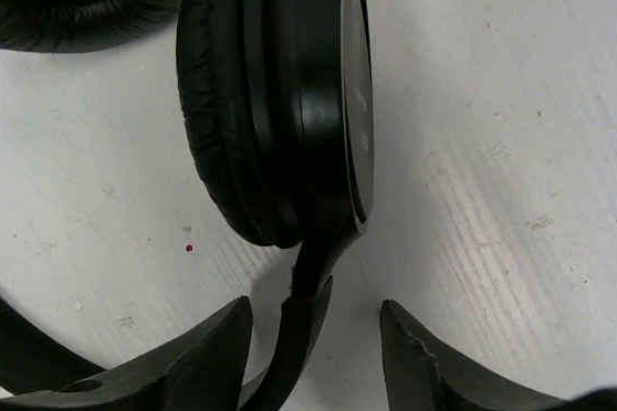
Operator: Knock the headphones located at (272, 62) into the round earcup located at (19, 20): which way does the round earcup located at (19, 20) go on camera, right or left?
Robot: Left
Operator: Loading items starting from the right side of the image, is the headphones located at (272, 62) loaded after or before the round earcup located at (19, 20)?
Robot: Before
